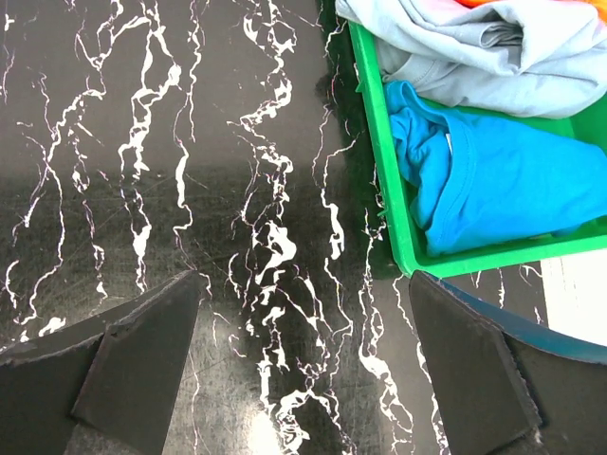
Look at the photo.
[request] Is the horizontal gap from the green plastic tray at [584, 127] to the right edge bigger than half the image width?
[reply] no
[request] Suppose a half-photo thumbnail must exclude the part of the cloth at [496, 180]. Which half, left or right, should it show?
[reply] left
